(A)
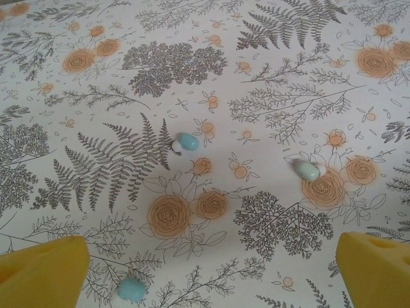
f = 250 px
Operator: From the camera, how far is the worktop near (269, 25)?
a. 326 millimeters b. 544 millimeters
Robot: a
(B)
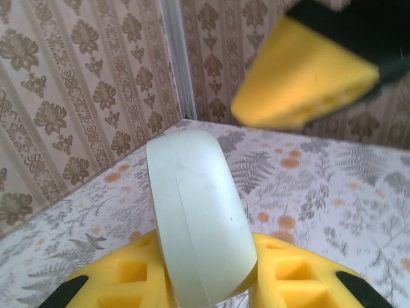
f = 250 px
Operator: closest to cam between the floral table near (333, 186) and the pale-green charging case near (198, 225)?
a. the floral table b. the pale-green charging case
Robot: b
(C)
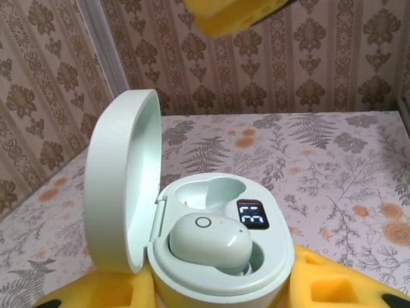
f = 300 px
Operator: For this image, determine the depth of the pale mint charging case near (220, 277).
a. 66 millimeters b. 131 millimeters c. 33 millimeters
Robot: a
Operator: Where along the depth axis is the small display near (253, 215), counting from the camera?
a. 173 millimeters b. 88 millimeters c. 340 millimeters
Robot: b
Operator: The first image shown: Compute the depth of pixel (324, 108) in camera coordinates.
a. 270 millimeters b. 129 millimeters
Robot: a
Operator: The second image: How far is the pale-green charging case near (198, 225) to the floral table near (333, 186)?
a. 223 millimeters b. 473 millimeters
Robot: b
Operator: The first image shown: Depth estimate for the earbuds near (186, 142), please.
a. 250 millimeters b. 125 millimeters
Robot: a
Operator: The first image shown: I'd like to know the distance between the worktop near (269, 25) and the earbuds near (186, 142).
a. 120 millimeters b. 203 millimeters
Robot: b
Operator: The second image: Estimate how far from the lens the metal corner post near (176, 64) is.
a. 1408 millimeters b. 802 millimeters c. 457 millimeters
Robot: b
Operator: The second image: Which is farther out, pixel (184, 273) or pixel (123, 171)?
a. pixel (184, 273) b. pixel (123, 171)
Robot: b
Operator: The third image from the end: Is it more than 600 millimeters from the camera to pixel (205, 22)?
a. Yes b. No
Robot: b
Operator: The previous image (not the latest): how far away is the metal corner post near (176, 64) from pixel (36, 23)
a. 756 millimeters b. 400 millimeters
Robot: b
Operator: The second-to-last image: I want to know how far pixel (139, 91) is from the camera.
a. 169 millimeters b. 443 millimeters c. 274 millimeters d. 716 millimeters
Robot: d
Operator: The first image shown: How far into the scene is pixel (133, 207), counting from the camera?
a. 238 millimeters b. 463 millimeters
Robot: a
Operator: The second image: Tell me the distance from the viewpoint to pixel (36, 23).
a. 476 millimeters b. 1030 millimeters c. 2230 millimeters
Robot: a
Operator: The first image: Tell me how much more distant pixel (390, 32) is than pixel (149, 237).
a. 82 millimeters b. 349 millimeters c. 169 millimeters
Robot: a
